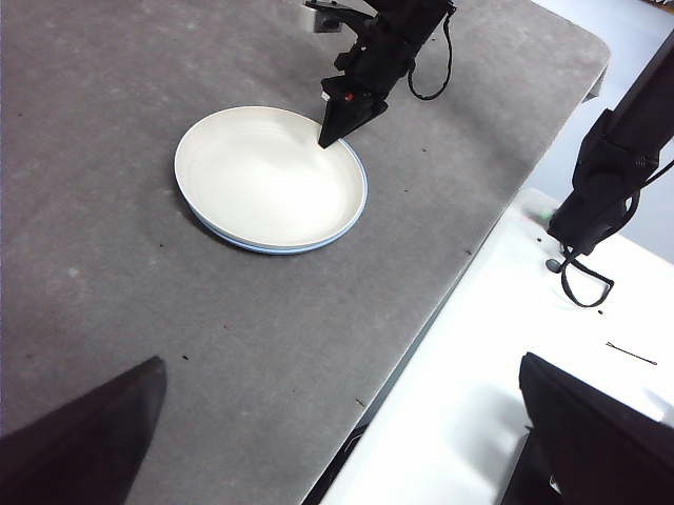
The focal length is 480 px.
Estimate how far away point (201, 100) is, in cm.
60.7
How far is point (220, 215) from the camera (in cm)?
50.0
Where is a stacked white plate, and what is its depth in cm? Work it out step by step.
Pixel: (264, 174)
Endpoints: (176, 180), (367, 180)
Span in pixels = 367 - 176 = 191 px
Real span: about 20.5 cm
Depth = focal length * real span / span in pixels = 480 * 20.5 / 191 = 51.5 cm
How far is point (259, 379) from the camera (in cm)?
42.2
